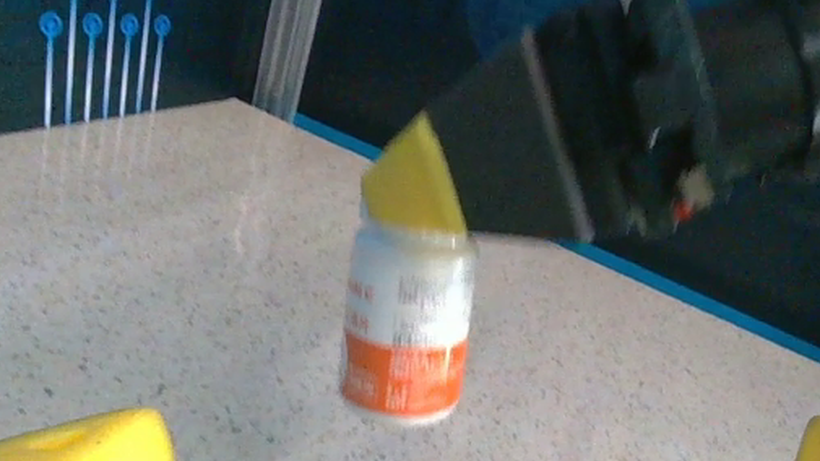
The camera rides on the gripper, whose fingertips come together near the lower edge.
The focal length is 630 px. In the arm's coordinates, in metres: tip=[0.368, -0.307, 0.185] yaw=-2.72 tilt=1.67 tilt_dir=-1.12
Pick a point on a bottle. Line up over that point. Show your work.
Bottle: at (411, 333)
Spot straight below the gripper: below the picture
Offset right in the picture ≈ -0.009 m
Offset up in the picture ≈ 0.100 m
Picture right, in the arm's axes = (cos(yaw), sin(yaw)) = (cos(-2.72), sin(-2.72)) = (-0.912, -0.409)
Picture up, in the arm's axes = (-sin(yaw), cos(yaw)) = (0.409, -0.912)
Move = offset right · picture right + offset up · picture up = -0.009 · (-0.912, -0.409) + 0.100 · (0.409, -0.912) = (0.049, -0.088) m
New position = tip + move = (0.368, -0.307) + (0.049, -0.088) = (0.417, -0.395) m
Length of the move = √(0.049² + (-0.088)²) = 0.101 m
Lined up before the move (within 0.02 m)? 0.101 ≥ 0.02, so no
